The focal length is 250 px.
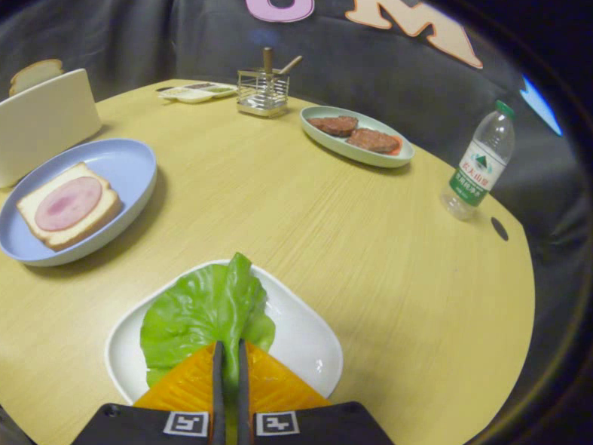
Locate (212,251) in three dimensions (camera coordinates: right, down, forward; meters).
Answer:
(-0.071, 0.028, 0.200)

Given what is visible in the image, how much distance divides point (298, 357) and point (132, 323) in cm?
12.4

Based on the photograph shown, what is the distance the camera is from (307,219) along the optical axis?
250 millimetres

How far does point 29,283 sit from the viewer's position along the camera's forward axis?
12.2 cm

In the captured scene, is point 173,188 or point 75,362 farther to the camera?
point 173,188

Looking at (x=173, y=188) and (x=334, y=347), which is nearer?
(x=334, y=347)

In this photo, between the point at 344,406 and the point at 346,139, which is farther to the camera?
the point at 346,139

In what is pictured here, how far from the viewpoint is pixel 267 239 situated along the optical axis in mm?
222

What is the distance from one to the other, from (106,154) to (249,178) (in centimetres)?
19.8

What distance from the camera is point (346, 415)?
58 mm

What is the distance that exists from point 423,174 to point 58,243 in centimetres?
51.9

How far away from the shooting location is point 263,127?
0.389 meters

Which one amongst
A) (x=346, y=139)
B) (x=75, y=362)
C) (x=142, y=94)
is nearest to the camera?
(x=75, y=362)

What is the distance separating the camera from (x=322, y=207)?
0.882 feet

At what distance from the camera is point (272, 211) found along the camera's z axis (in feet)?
0.815

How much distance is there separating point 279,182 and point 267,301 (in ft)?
0.547

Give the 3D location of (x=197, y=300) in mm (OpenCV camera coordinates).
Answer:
(-64, 59, 145)

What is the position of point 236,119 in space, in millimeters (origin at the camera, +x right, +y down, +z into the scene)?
(-94, -216, 402)

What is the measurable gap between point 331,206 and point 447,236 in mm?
172

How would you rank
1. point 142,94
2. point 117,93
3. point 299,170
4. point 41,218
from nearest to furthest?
1. point 41,218
2. point 299,170
3. point 142,94
4. point 117,93

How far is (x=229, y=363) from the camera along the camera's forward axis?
105mm

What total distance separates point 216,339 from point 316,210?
179 millimetres

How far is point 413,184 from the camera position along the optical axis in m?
0.358
